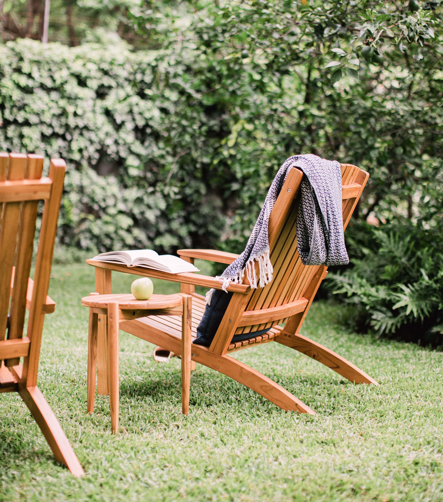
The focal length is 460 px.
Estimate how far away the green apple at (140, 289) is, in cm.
209.8
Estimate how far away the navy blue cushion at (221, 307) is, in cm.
226.6
